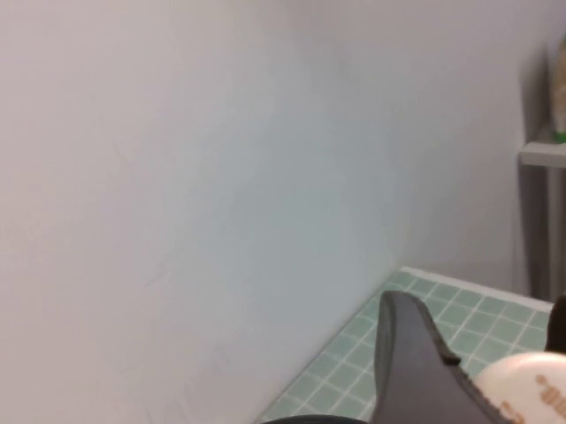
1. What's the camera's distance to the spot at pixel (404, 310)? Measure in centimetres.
Around 10 cm
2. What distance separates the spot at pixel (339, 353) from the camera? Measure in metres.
Around 0.82 m
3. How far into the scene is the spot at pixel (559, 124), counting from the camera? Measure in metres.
Around 1.15 m
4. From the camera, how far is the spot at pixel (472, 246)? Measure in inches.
Around 44 in
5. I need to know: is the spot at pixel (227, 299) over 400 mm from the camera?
Yes
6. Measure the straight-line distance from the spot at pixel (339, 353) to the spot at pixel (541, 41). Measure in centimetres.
Around 84 cm
